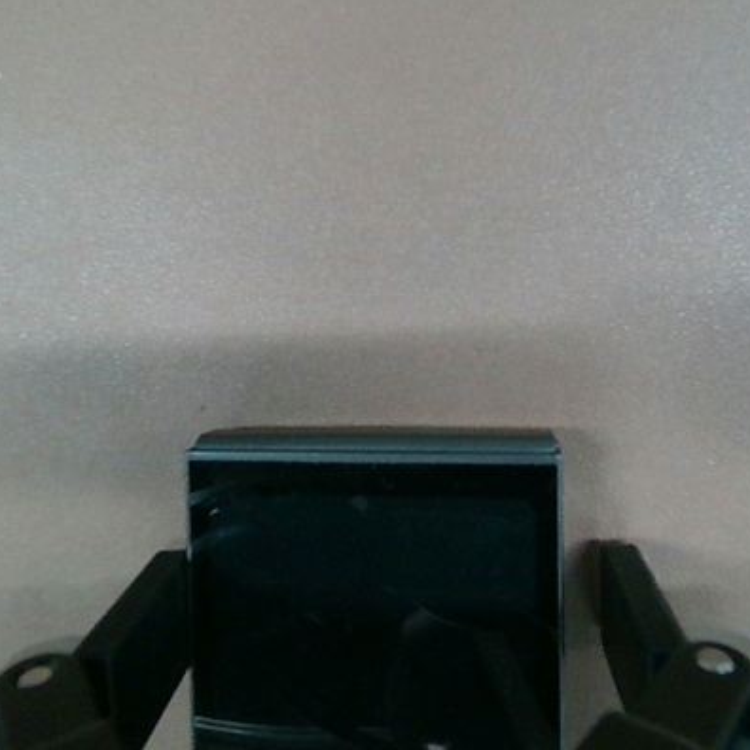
Locate the phone and estimate the distance from the camera (centimeters). Don't guess: give unknown if it isn't shown. (x=372, y=589), 13.5 centimeters
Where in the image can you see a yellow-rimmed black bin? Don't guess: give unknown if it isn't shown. unknown
